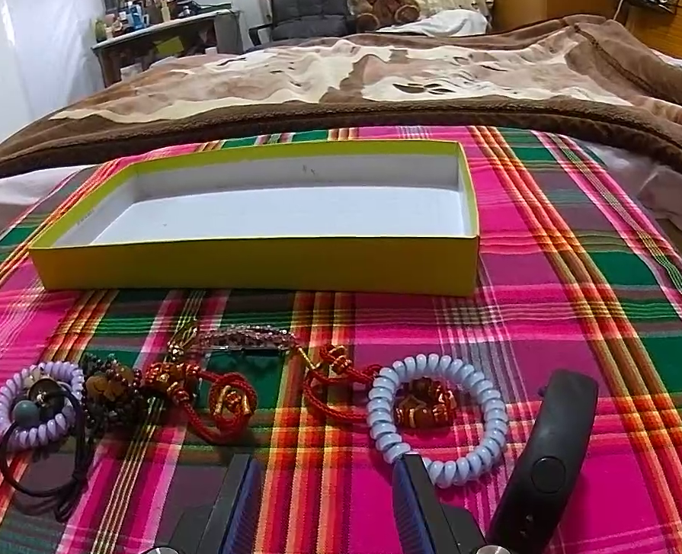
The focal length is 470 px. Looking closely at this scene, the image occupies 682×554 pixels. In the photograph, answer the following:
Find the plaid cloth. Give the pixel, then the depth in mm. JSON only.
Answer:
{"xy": [593, 312], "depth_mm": 212}

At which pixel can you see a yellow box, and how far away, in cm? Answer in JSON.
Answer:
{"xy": [265, 267], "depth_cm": 23.2}

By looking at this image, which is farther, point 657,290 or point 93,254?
point 93,254

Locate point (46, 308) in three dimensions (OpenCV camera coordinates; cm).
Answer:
(-19.0, 1.4, 26.1)

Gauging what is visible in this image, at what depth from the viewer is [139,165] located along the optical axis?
0.373 meters

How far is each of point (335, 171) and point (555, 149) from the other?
21.2cm

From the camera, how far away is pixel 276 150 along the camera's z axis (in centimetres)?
35.5

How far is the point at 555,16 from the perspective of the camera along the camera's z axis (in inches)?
63.32

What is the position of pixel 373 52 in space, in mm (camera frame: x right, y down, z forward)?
(105, -720, 1373)

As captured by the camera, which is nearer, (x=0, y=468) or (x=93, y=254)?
(x=0, y=468)

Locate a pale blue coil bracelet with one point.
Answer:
[437,419]

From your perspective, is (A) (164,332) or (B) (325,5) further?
(B) (325,5)

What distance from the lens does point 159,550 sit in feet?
0.230

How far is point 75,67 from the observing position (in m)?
1.962

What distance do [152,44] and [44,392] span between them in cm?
269.1

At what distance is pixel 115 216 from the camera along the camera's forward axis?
1.169 ft

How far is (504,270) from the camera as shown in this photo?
0.247m

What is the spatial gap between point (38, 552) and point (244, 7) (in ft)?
9.420

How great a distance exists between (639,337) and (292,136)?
1.235 ft

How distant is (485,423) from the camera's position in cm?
16.5

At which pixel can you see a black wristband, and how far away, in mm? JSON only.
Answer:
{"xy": [551, 457], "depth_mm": 97}
